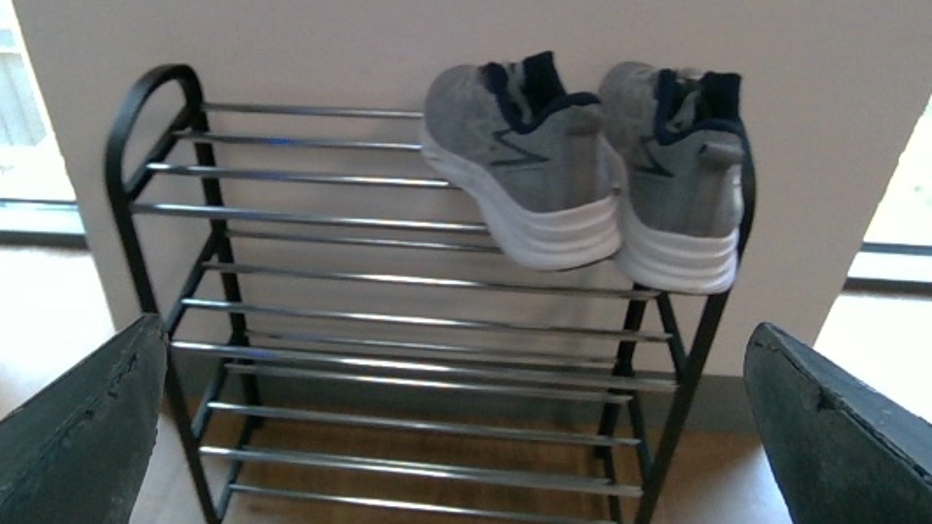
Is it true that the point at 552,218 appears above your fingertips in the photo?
Yes.
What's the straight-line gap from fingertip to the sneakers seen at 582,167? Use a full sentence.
Distance from the claw tips to the sneakers seen at 582,167 is estimated at 13.1in.
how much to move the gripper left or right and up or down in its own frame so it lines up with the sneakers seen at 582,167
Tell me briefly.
The gripper should go 3.9in to the right and 5.1in down.
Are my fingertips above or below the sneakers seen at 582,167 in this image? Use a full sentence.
In the image, the fingertips are below the sneakers seen at 582,167.
